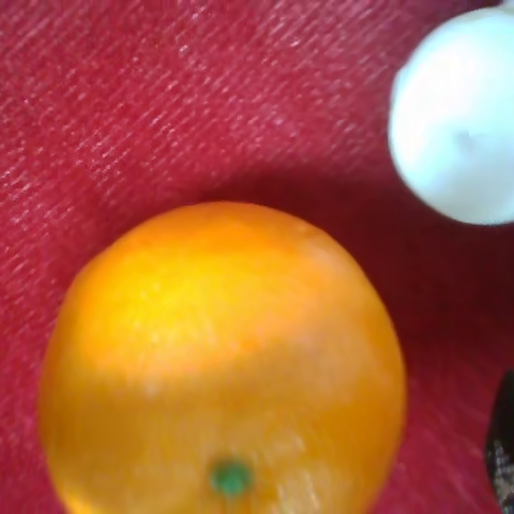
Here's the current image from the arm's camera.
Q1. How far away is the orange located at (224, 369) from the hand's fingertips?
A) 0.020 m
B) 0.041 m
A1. A

